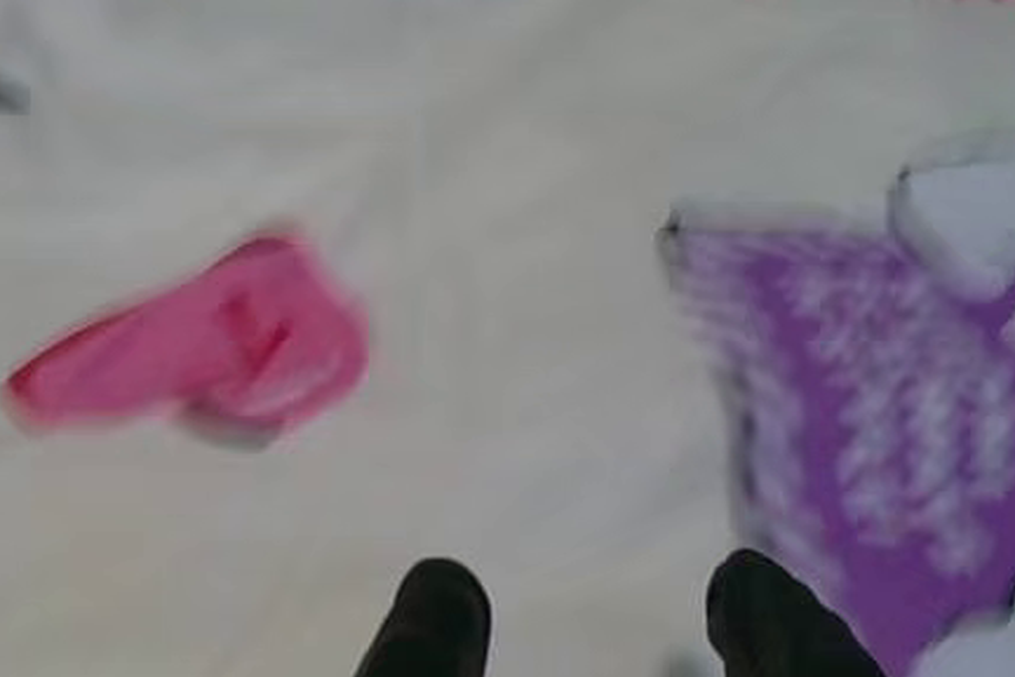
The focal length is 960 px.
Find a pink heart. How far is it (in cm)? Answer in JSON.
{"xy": [254, 342], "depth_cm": 19.1}
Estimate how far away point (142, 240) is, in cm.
21.4
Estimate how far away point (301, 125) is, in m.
0.252
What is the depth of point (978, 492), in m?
0.172
